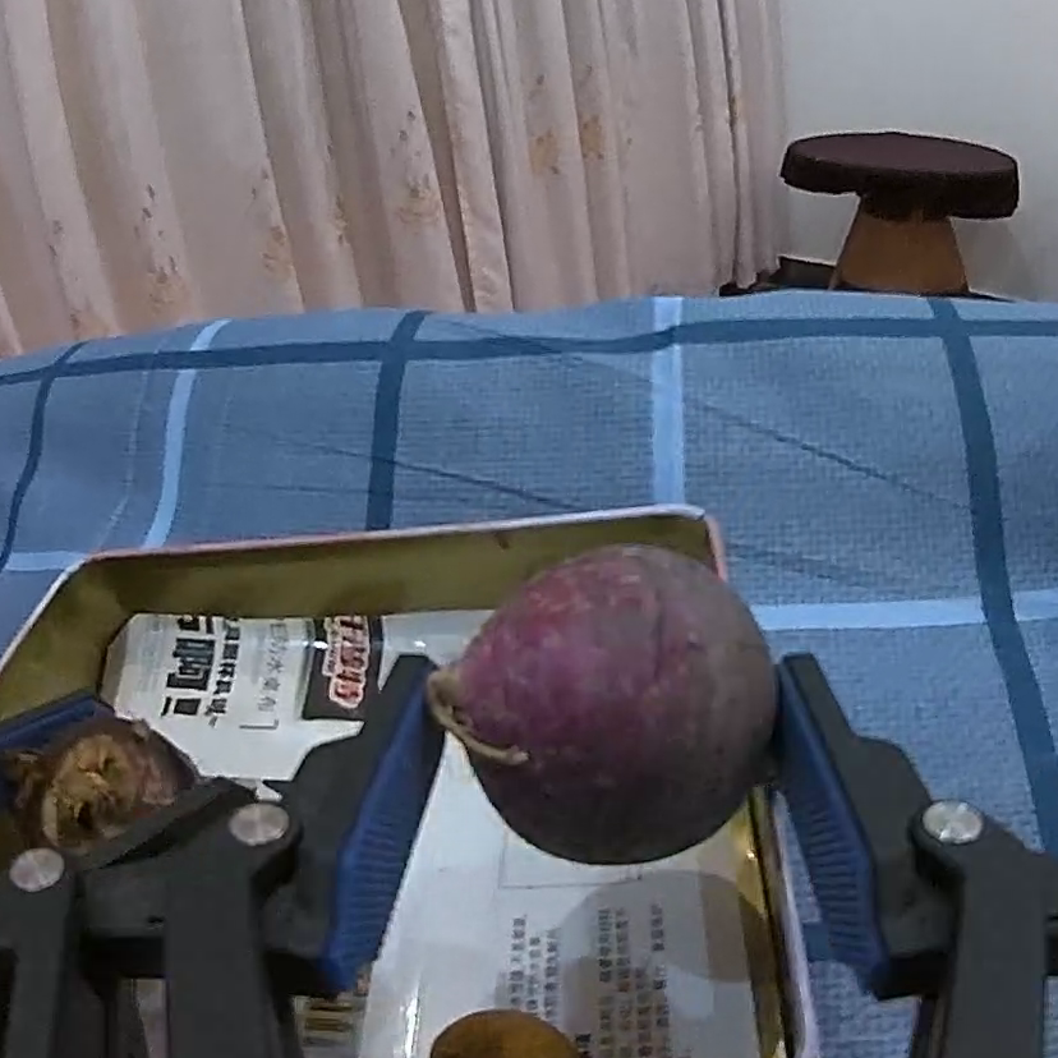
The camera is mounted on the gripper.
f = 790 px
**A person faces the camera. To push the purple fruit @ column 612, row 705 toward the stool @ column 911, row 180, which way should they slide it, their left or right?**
left

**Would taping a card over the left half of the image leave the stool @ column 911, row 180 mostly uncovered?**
yes

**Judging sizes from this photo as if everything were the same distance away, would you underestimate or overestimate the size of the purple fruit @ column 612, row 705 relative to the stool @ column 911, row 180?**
overestimate

